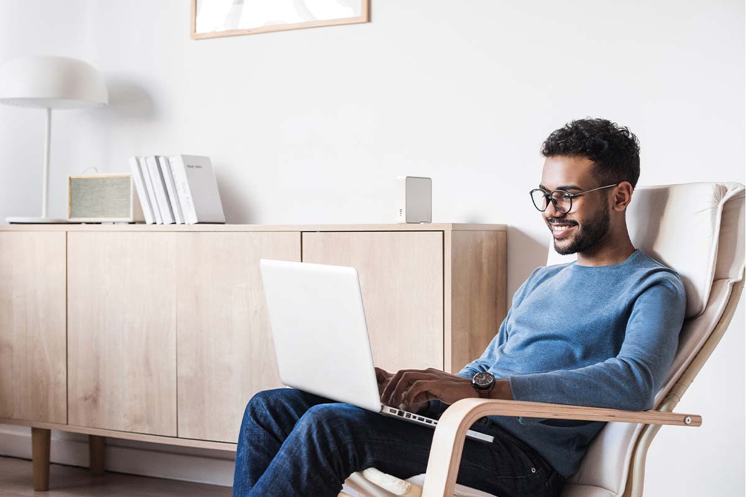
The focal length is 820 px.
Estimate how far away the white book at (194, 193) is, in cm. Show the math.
Edge pixels: (188, 155), (206, 223)
True span ~ 23.9 cm
Span in the image = sqrt((206 - 188)**2 + (223 - 155)**2) = 70 px
Distance = focal length * true span / span in the image = 820 * 23.9 / 70 = 280.0 cm
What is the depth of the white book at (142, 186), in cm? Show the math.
Edge pixels: (132, 156), (150, 224)
True span ~ 23.8 cm
Span in the image = sqrt((150 - 132)**2 + (224 - 156)**2) = 70 px
Distance = focal length * true span / span in the image = 820 * 23.8 / 70 = 278.8 cm
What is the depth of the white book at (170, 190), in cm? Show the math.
Edge pixels: (162, 156), (180, 224)
True span ~ 23.6 cm
Span in the image = sqrt((180 - 162)**2 + (224 - 156)**2) = 70 px
Distance = focal length * true span / span in the image = 820 * 23.6 / 70 = 276.5 cm
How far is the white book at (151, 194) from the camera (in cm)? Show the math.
Edge pixels: (142, 156), (159, 224)
True span ~ 23.7 cm
Span in the image = sqrt((159 - 142)**2 + (224 - 156)**2) = 70 px
Distance = focal length * true span / span in the image = 820 * 23.7 / 70 = 277.6 cm
